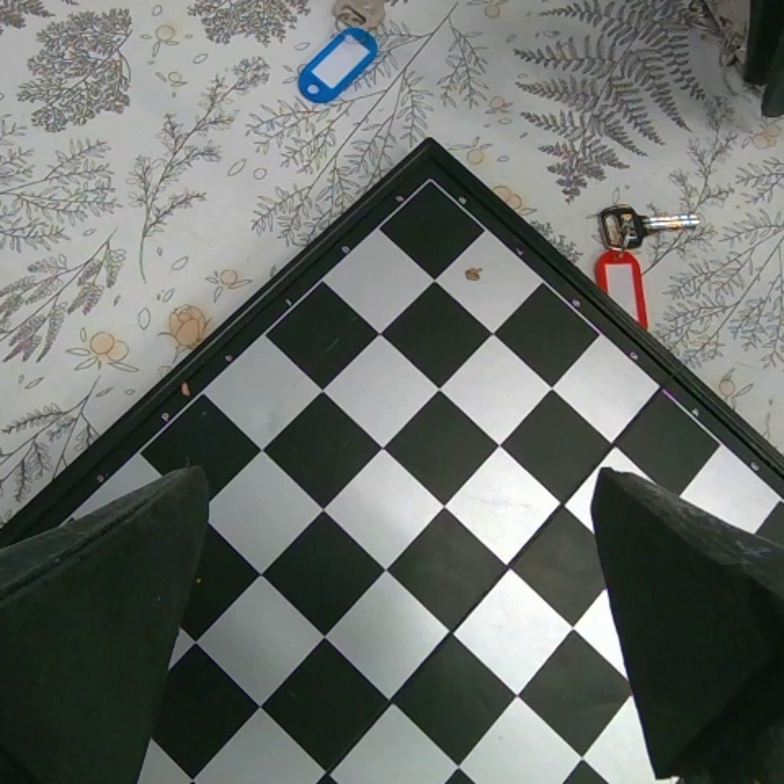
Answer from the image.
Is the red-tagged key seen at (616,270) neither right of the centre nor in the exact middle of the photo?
No.
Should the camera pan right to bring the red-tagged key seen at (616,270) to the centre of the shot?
Yes.
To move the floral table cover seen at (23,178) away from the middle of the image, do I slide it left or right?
Left.
